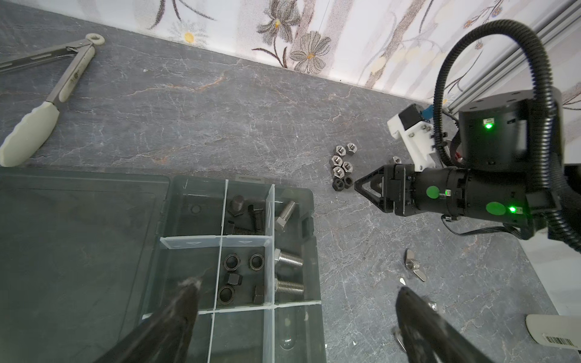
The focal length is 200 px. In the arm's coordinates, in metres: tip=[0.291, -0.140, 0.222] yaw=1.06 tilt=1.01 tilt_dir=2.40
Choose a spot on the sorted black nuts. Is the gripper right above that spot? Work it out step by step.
Sorted black nuts: pixel (234, 278)
Going straight down, the gripper lands at: (239, 299)
Error right in the picture ≈ -0.012 m
Error up in the picture ≈ 0.022 m
Picture right, in the arm's axes = (cos(yaw), sin(yaw)) = (cos(1.06), sin(1.06)) = (0.489, 0.872)
Picture up, in the arm's axes = (-sin(yaw), cos(yaw)) = (-0.872, 0.489)
Move = error right × picture right + error up × picture up = -0.012 × (0.489, 0.872) + 0.022 × (-0.872, 0.489) = (-0.025, 0.000) m
New position = tip + move = (0.291, -0.140) + (-0.025, 0.000) = (0.266, -0.140) m
Length of the move = √((-0.025)² + 0.000²) = 0.025 m
Lined up (within 0.02 m)? 0.025 ≥ 0.02, so no
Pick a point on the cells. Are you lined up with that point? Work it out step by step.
Cells: pixel (245, 241)
Going straight down, the gripper lands at: (239, 299)
Error right in the picture ≈ -0.004 m
Error up in the picture ≈ 0.063 m
Picture right, in the arm's axes = (cos(yaw), sin(yaw)) = (cos(1.06), sin(1.06)) = (0.489, 0.872)
Picture up, in the arm's axes = (-sin(yaw), cos(yaw)) = (-0.872, 0.489)
Move = error right × picture right + error up × picture up = -0.004 × (0.489, 0.872) + 0.063 × (-0.872, 0.489) = (-0.057, 0.027) m
New position = tip + move = (0.291, -0.140) + (-0.057, 0.027) = (0.234, -0.113) m
Length of the move = √((-0.057)² + 0.027²) = 0.063 m
Lined up (within 0.02 m)? 0.063 ≥ 0.02, so no
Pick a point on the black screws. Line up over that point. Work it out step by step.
Black screws: pixel (256, 216)
Going straight down, the gripper lands at: (239, 299)
Error right in the picture ≈ 0.010 m
Error up in the picture ≈ 0.102 m
Picture right, in the arm's axes = (cos(yaw), sin(yaw)) = (cos(1.06), sin(1.06)) = (0.489, 0.872)
Picture up, in the arm's axes = (-sin(yaw), cos(yaw)) = (-0.872, 0.489)
Move = error right × picture right + error up × picture up = 0.010 × (0.489, 0.872) + 0.102 × (-0.872, 0.489) = (-0.084, 0.059) m
New position = tip + move = (0.291, -0.140) + (-0.084, 0.059) = (0.207, -0.081) m
Length of the move = √((-0.084)² + 0.059²) = 0.103 m
Lined up before the move (within 0.02 m)? 0.103 ≥ 0.02, so no
